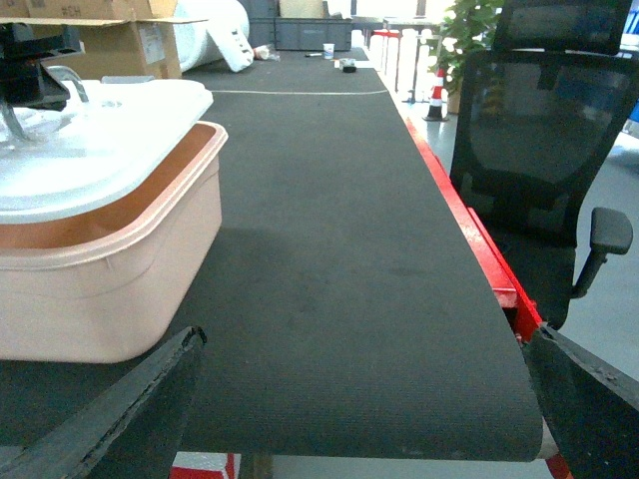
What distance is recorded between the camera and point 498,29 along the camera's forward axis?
1.185 metres

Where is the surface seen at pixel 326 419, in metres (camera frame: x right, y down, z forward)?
(0.000, 0.150, 0.346)

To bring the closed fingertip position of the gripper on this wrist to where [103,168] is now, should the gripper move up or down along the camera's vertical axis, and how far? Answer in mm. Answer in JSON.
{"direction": "up", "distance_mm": 80}

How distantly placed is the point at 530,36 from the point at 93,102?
1234 mm

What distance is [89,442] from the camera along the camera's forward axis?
6.5 centimetres

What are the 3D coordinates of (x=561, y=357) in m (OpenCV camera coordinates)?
(0.049, 0.023, 0.084)

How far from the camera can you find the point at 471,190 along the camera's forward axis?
1399 mm

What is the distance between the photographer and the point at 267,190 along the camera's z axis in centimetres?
72.7

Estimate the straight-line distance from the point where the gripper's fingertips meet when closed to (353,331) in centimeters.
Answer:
32.1

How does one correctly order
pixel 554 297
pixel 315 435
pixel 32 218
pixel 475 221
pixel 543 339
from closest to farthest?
pixel 543 339
pixel 32 218
pixel 315 435
pixel 475 221
pixel 554 297

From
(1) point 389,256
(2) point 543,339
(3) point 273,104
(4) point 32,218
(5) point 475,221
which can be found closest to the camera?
(2) point 543,339

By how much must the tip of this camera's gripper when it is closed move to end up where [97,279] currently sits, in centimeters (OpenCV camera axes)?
(-17.8, 0.2, 19.3)

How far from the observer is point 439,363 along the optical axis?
0.381m

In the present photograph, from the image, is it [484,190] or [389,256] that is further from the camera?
[484,190]

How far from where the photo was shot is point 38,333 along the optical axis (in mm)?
328

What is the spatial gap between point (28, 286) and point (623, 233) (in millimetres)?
1160

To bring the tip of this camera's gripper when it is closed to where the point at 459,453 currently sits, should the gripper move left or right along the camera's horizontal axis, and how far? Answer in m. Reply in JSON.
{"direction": "right", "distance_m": 0.109}

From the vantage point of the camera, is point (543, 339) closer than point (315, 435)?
Yes

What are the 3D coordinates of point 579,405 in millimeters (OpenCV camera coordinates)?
(51, 32, 80)

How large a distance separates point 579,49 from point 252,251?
1144mm

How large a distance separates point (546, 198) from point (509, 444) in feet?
3.635

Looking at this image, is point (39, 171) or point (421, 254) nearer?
point (39, 171)

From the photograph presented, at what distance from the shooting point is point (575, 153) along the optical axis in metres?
1.178

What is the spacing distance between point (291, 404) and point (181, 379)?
284 mm

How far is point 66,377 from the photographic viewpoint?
0.367 m

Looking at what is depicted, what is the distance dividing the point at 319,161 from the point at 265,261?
0.393m

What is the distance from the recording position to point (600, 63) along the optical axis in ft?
3.567
